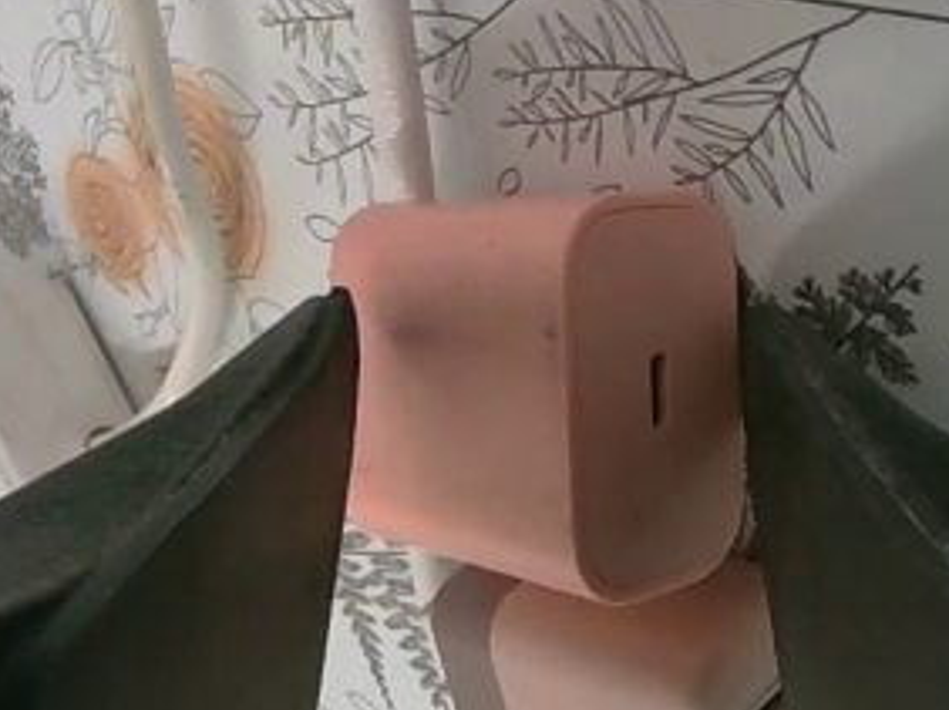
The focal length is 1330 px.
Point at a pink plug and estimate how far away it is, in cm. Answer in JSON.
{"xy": [543, 392], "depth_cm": 13.5}
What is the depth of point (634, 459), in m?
0.139
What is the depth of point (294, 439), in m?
0.114
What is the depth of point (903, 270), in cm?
13.5
